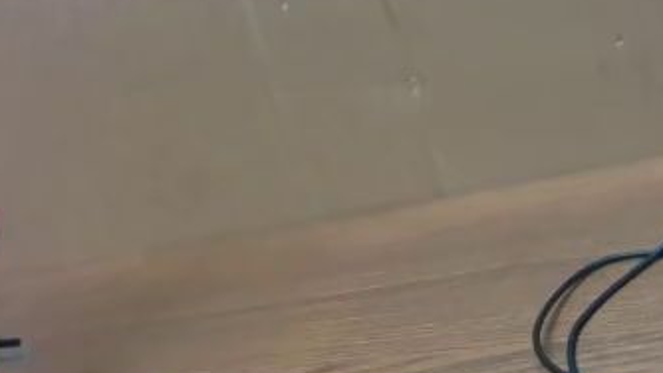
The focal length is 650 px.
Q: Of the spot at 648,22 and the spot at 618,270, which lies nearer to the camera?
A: The spot at 618,270
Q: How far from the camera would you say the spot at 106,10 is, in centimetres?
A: 69.7 centimeters
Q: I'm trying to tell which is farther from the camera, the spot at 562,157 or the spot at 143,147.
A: The spot at 143,147
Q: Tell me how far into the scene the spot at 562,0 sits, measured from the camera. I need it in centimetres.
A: 54.0 centimeters
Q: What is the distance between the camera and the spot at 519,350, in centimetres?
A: 39.0 centimeters
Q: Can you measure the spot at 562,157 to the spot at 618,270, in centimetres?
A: 19.1 centimeters
